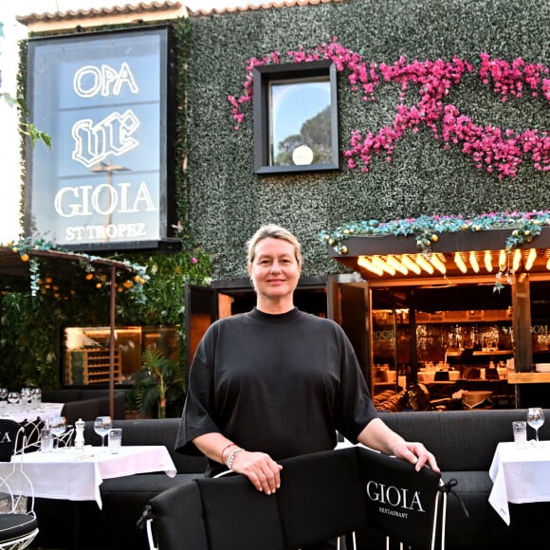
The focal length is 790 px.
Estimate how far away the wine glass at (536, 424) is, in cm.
522.7
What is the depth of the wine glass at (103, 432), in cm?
567.2
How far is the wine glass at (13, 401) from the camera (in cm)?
875.8
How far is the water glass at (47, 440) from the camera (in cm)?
560.2
